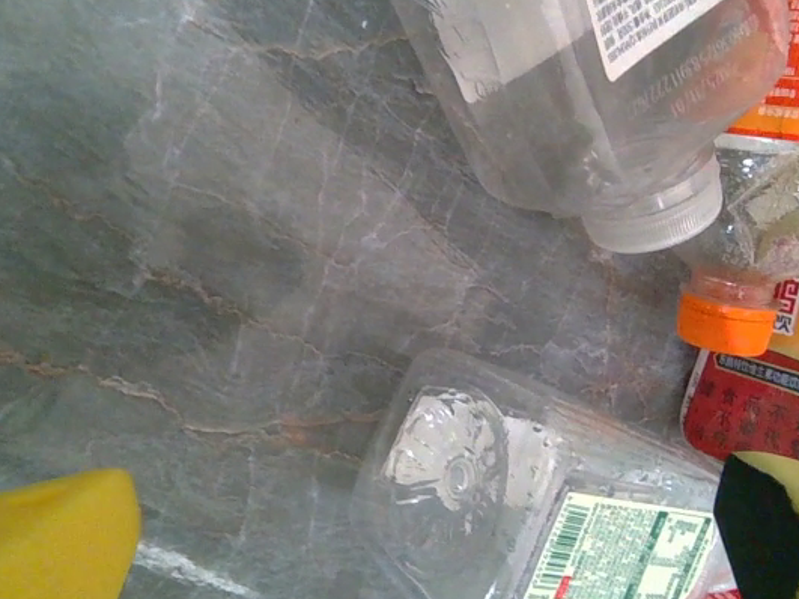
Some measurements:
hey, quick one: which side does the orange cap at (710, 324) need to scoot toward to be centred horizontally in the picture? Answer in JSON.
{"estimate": "left"}
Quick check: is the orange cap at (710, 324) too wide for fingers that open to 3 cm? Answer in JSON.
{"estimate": false}
